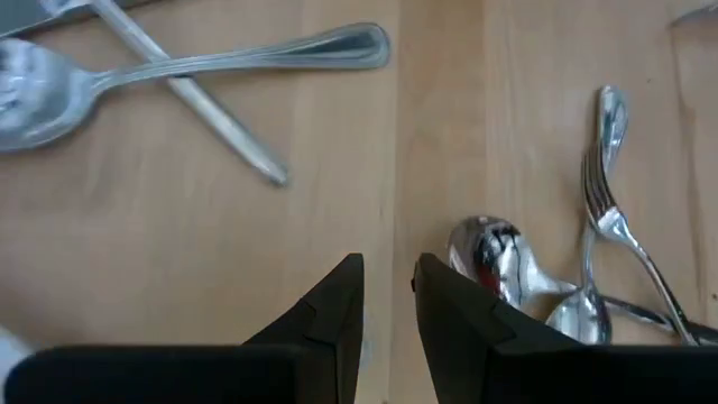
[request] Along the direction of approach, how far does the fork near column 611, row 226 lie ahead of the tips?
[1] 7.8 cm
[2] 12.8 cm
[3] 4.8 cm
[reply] [1]
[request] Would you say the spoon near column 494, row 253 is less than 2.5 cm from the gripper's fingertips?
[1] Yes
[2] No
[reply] [2]
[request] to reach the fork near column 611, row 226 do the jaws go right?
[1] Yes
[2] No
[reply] [1]
